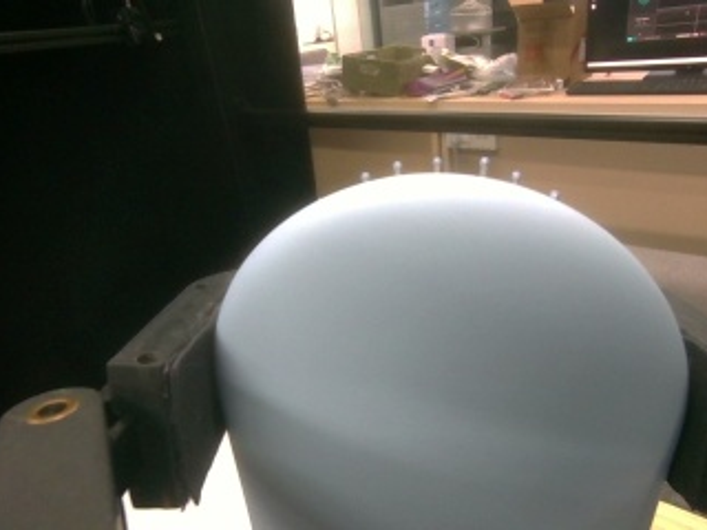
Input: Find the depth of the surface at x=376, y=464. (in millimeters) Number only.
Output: 67
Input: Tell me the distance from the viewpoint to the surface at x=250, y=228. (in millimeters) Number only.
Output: 1531
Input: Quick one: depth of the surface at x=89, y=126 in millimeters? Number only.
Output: 1108
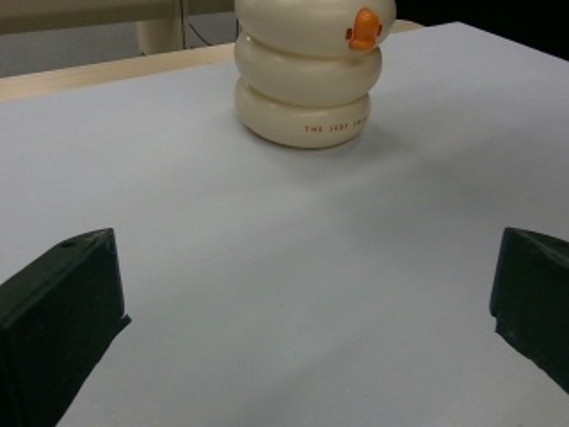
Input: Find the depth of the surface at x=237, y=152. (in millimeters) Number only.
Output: 270
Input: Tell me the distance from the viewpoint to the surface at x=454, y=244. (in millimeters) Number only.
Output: 224
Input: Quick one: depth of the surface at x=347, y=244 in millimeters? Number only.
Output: 215
